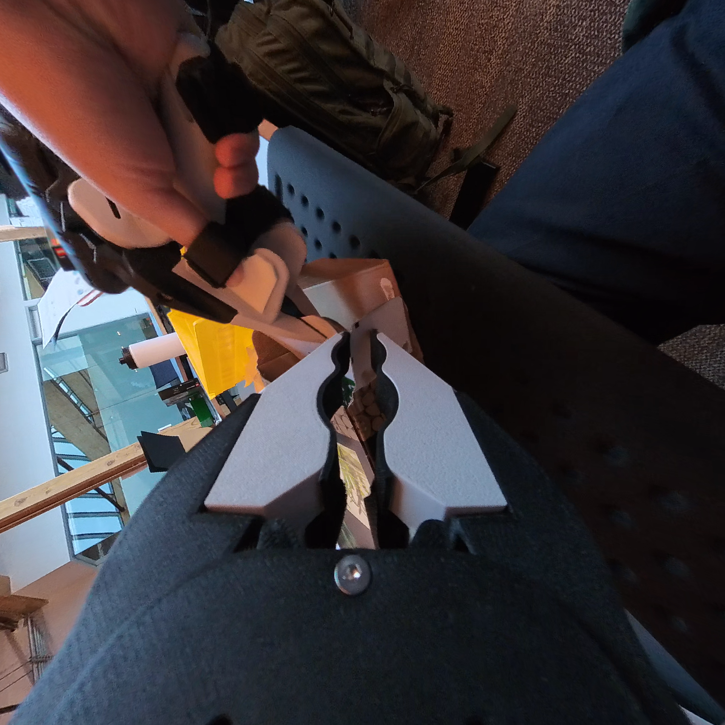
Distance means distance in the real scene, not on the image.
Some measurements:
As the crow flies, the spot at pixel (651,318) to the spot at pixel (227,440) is twenty-eight centimetres.
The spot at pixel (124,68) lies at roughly ten centimetres from the camera.
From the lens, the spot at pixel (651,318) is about twenty-one centimetres away.
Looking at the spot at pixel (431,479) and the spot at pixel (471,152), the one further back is the spot at pixel (471,152).
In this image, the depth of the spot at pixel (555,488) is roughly seven centimetres.
